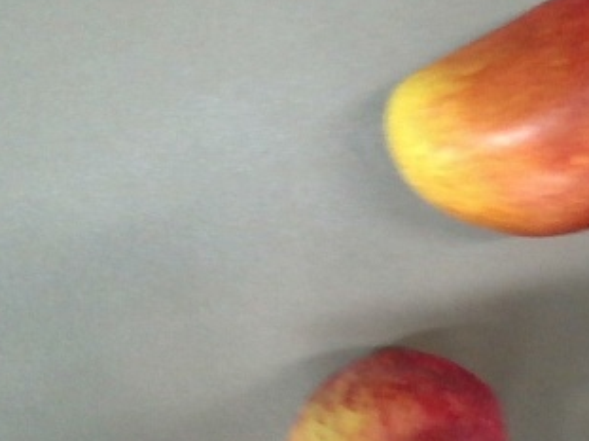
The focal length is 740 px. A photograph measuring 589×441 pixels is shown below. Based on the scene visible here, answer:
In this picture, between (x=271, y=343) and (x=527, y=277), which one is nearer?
(x=527, y=277)

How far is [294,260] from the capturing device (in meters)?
0.254

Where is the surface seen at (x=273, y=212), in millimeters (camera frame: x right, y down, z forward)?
(-6, -3, 253)

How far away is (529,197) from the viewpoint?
18.5 centimetres

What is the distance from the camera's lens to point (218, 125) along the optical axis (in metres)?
0.254

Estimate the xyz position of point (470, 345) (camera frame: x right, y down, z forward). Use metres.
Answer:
(0.059, 0.042, 0.243)

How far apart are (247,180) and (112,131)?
0.162ft

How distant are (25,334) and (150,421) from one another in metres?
0.055

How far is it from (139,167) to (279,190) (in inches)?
1.94

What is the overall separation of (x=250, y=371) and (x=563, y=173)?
13.6 centimetres

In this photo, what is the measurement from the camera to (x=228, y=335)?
26.5cm

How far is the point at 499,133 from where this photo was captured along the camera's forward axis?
18.2 centimetres

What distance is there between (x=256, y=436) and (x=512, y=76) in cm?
15.9

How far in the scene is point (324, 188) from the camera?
0.248 metres

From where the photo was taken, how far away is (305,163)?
248mm

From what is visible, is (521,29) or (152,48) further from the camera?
(152,48)

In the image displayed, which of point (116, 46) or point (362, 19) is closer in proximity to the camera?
point (362, 19)

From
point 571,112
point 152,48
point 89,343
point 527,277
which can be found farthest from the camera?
point 89,343

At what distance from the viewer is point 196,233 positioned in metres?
0.262

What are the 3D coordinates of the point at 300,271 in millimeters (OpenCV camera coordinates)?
(3, 17, 254)

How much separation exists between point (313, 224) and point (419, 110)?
0.068 meters

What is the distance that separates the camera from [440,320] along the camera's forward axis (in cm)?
24.4

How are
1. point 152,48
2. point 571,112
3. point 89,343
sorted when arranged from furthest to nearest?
point 89,343 → point 152,48 → point 571,112
